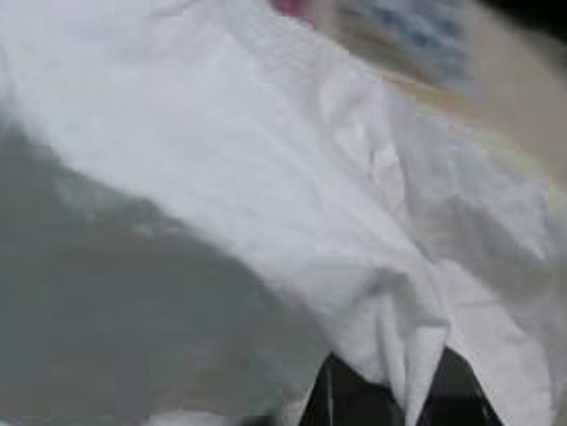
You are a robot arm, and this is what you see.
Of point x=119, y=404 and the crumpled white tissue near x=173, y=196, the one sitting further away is point x=119, y=404.
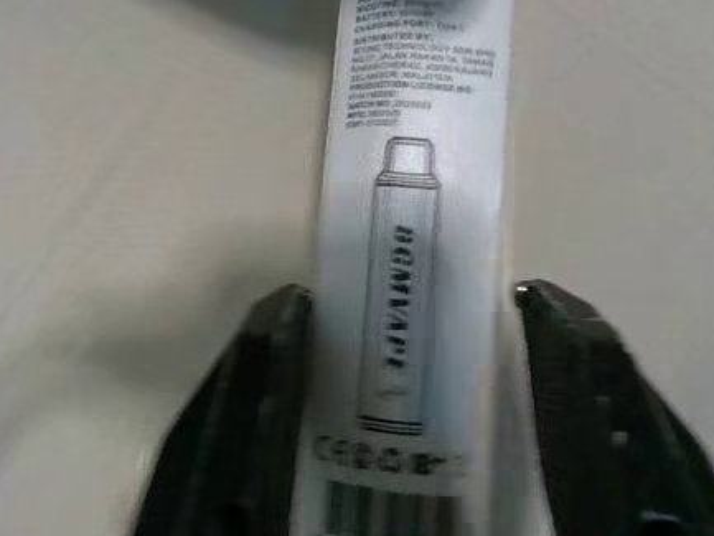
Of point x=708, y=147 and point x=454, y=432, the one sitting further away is point x=708, y=147.
